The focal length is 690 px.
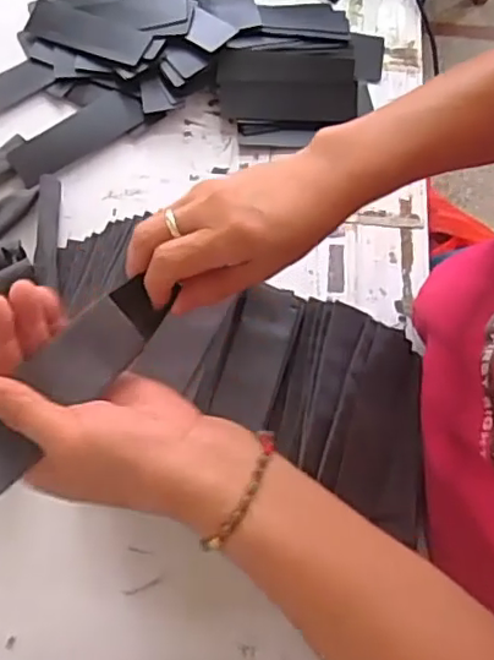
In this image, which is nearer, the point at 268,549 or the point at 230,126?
the point at 268,549

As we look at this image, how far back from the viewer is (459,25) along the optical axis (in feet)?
5.709

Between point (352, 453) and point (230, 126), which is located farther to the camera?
point (230, 126)

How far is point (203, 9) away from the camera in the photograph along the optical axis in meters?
0.728

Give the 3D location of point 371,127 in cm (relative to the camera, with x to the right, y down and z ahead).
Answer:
(7.6, -12.4, 40.6)

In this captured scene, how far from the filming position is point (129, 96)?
71.9 cm

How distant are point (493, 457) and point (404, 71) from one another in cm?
52.7

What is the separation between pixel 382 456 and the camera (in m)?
0.584

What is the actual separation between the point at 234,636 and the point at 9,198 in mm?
451

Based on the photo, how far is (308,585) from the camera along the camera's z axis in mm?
372

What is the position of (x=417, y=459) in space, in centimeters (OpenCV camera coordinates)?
(13.7, 9.8, 59.6)

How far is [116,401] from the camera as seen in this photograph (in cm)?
39.3

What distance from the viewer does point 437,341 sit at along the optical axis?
52.3 centimetres

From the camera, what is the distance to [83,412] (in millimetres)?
373

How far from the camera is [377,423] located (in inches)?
23.14

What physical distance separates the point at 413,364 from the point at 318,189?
28.9cm

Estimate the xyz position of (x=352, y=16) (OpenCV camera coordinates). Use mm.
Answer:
(129, -379, 778)

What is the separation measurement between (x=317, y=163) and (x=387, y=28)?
1.550 feet

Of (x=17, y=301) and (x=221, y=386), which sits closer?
(x=17, y=301)

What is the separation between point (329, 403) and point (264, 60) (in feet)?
1.269

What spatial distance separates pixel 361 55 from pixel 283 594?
58.2 centimetres

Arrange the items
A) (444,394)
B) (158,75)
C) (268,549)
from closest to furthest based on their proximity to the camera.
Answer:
(268,549) → (444,394) → (158,75)

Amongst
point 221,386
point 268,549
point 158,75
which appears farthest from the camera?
point 158,75
